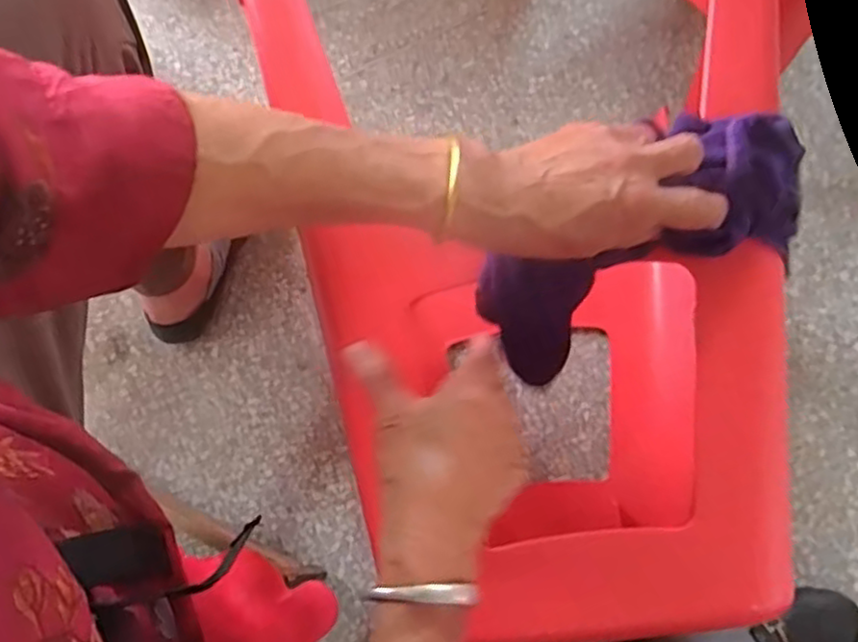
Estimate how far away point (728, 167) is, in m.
0.405
